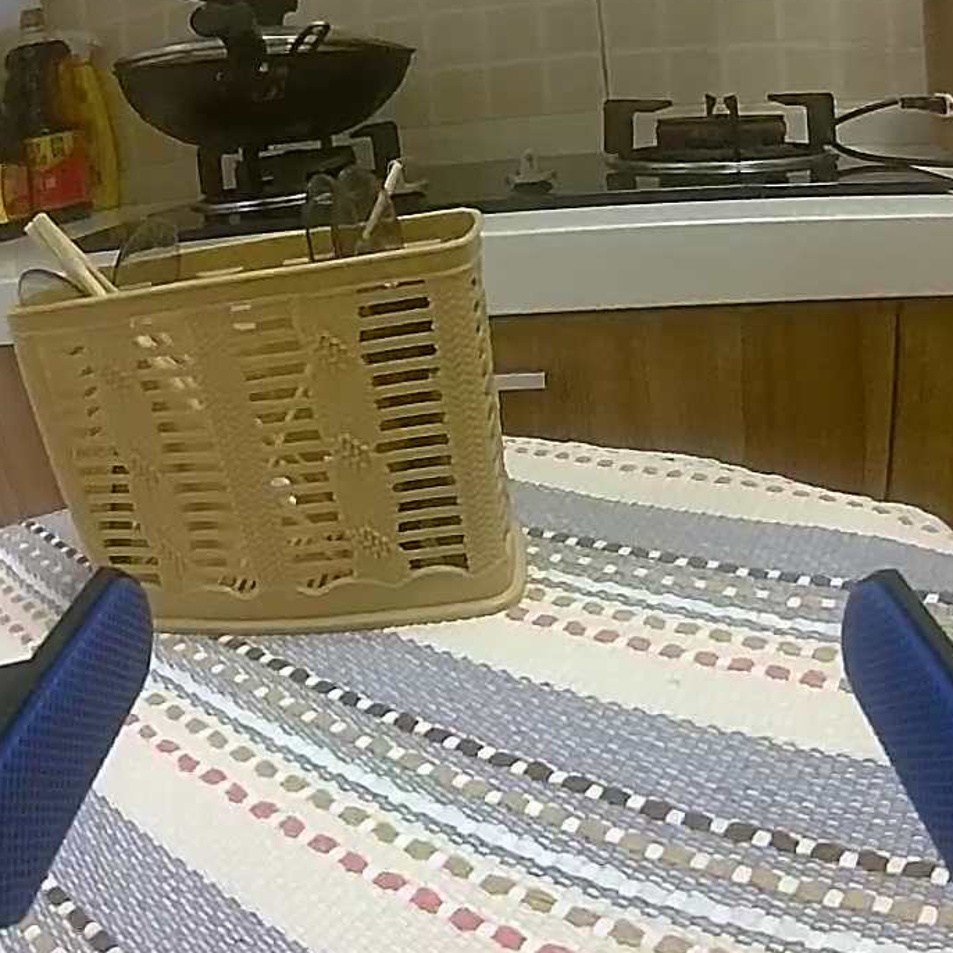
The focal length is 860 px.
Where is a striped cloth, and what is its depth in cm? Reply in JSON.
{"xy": [557, 924], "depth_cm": 18.4}
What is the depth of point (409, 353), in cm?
29.5
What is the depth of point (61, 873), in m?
0.20
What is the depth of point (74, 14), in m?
1.10
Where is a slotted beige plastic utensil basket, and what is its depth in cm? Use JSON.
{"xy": [271, 434], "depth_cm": 30.1}
